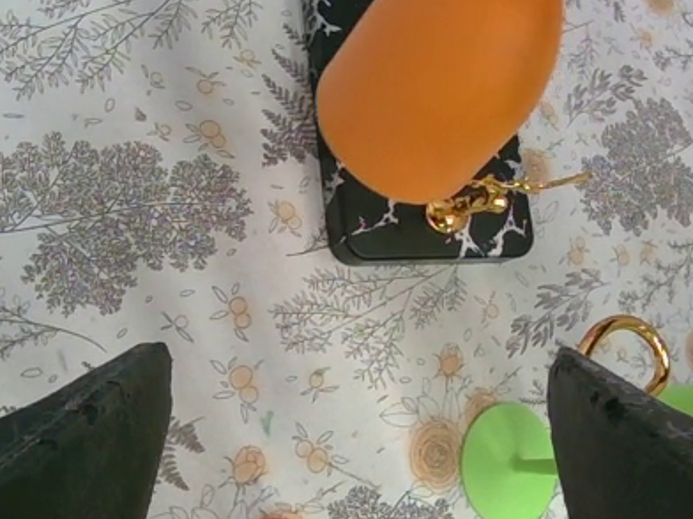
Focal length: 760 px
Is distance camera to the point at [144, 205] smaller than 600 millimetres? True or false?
true
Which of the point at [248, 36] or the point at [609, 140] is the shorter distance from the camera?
point at [248, 36]
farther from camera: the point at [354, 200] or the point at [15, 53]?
point at [354, 200]
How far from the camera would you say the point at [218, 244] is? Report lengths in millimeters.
399
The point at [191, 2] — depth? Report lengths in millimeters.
419
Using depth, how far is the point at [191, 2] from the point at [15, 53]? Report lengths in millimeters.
100
